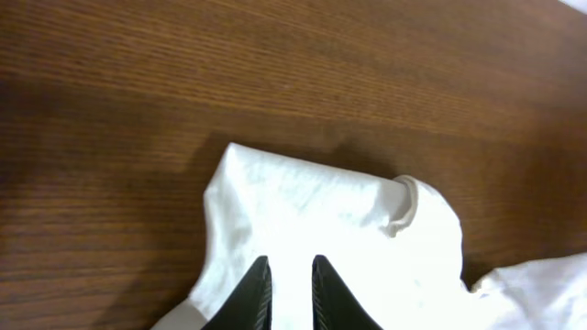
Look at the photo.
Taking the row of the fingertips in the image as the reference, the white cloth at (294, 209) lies above it.
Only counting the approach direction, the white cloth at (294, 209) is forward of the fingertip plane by 52 millimeters.
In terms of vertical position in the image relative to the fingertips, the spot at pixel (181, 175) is further up.
